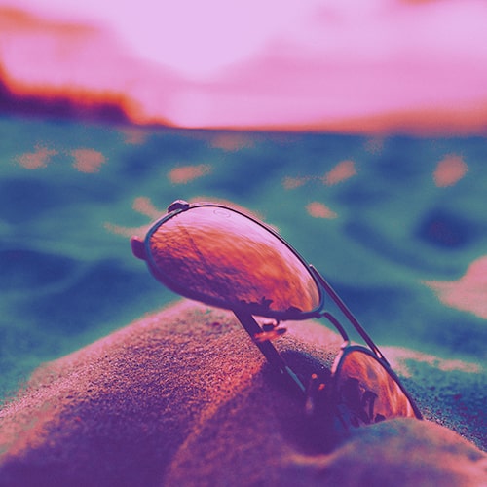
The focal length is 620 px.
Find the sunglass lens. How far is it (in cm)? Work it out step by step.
Pixel: (231, 262)
Edge pixels: (153, 233), (318, 295)
Size in the image = √((318 − 153)² + (295 − 233)²) = 176 px
Actual size ≈ 6.0 cm
Distance = focal length × actual size / size in the image = 620 × 6.0 / 176 = 21.1 cm
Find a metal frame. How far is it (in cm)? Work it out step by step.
Pixel: (258, 311)
Edge pixels: (149, 231), (420, 412)
Size in the image = √((420 − 149)² + (412 − 231)²) = 326 px
Actual size ≈ 10.9 cm
Distance = focal length × actual size / size in the image = 620 × 10.9 / 326 = 20.7 cm
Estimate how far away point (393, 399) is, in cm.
21.4
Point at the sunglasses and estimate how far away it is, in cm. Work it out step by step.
Pixel: (276, 295)
Edge pixels: (165, 215), (420, 418)
Size in the image = √((420 − 165)² + (418 − 215)²) = 326 px
Actual size ≈ 11.0 cm
Distance = focal length × actual size / size in the image = 620 × 11.0 / 326 = 20.9 cm
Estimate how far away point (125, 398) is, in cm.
21.9
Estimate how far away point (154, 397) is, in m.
0.220
